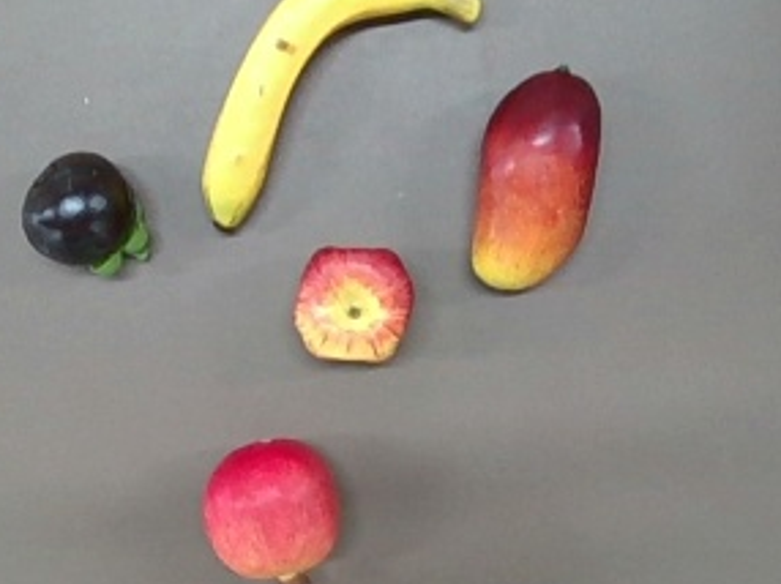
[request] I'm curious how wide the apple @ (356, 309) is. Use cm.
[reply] 6.1 cm
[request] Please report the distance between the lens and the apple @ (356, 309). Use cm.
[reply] 56.3 cm
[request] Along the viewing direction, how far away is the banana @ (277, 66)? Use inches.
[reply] 22.3 in
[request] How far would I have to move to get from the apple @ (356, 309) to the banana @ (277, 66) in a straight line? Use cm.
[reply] 13.7 cm
